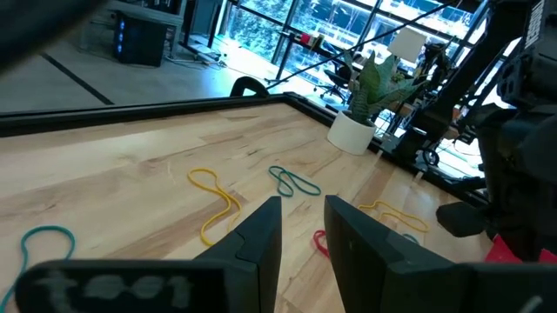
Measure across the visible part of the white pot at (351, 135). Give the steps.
Physical size ≈ 9.6 cm
Edges: (332, 124), (369, 142)
Size in the image = √((369 - 332)² + (142 - 124)²) = 41 px
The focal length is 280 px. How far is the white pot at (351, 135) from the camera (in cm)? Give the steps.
Distance = focal length × physical size / size in the image = 280 × 9.6 / 41 = 65.6 cm
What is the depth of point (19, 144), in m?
0.297
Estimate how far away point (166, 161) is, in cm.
37.1
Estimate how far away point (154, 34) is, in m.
3.218
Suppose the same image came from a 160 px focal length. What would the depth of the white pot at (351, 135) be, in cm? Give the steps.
Distance = focal length × physical size / size in the image = 160 × 9.6 / 41 = 37.5 cm
